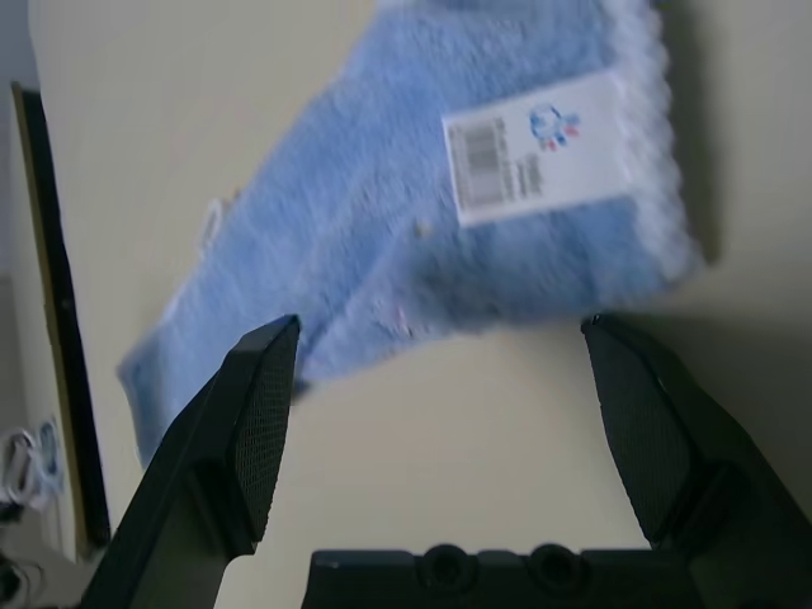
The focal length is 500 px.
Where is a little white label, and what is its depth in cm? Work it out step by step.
Position in the image: (551, 126)
Opposite edges: (526, 94), (548, 209)
Span in pixels = √((548 − 526)² + (209 − 94)²) = 117 px
Physical span ≈ 3.1 cm
Depth = focal length × physical span ÷ span in pixels = 500 × 3.1 ÷ 117 = 13.2 cm
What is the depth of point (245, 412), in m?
0.091
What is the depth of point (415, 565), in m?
0.061
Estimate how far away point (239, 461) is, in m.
0.086
